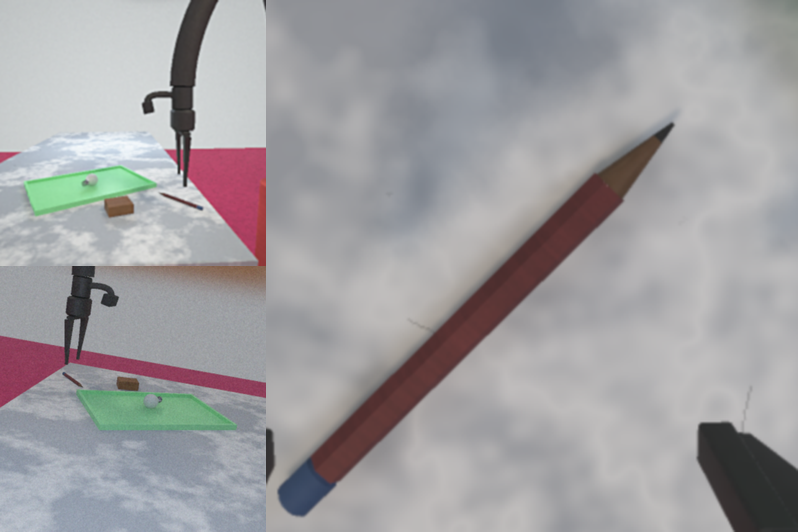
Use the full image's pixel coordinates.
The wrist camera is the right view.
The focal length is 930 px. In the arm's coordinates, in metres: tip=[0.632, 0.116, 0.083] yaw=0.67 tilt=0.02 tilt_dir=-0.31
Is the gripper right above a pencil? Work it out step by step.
Pencil: at (466, 329)
Going straight down, the gripper lands at: (480, 341)
Offset right in the image ≈ -0.003 m
Offset up in the image ≈ 0.005 m
Image right, in the arm's axes = (cos(yaw), sin(yaw)) = (cos(0.67), sin(0.67)) = (0.784, 0.621)
Image up, in the arm's axes = (-sin(yaw), cos(yaw)) = (-0.621, 0.784)
Move = offset right × image right + offset up × image up = -0.003 × (0.784, 0.621) + 0.005 × (-0.621, 0.784) = (-0.005, 0.002) m
New position = tip + move = (0.632, 0.116) + (-0.005, 0.002) = (0.627, 0.118) m
Distance to move = √((-0.005)² + 0.002²) = 0.005 m
Lined up (within 0.02 m)? 0.005 < 0.02, so yes
